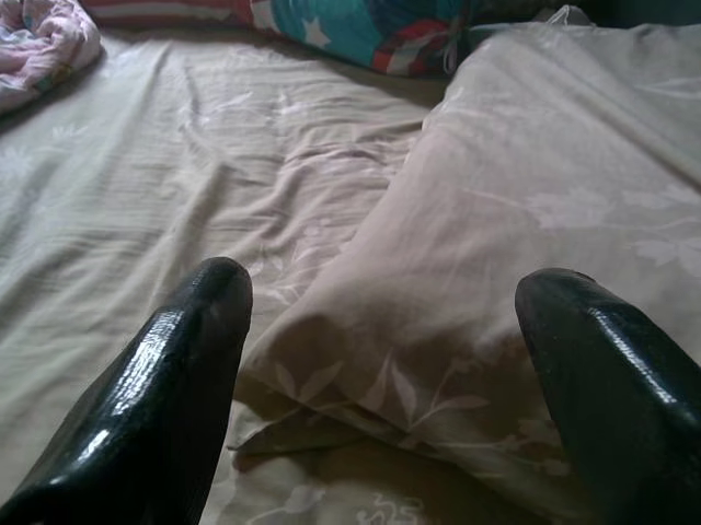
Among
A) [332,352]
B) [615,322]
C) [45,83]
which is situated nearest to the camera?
[615,322]

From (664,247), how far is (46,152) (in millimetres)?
687

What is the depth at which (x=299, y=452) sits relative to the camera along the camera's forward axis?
289mm

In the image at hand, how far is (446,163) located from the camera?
0.366 metres

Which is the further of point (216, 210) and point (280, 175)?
point (280, 175)

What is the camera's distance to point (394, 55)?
2.199 feet

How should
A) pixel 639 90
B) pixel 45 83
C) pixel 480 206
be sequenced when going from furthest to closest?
1. pixel 45 83
2. pixel 639 90
3. pixel 480 206

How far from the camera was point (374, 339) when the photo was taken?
0.837ft

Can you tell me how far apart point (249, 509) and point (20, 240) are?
14.88 inches

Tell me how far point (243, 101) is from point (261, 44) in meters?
0.220

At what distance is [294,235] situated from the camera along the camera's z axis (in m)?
0.460

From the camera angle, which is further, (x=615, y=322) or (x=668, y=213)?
(x=668, y=213)

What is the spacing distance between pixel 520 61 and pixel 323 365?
0.434m

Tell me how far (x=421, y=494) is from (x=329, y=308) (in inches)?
5.03

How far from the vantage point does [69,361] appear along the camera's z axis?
342 mm

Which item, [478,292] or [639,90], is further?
[639,90]

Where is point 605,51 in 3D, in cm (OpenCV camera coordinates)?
(29.3, -24.8, 50.1)

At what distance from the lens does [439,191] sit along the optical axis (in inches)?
13.10

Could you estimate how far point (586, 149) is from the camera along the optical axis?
36.1cm

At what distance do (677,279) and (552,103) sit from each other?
0.832 feet

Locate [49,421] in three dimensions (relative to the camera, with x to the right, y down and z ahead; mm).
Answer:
(-215, 111, 306)

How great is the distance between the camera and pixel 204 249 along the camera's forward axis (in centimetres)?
43.8

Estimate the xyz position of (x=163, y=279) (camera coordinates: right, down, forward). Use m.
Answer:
(-0.177, 0.014, 0.405)
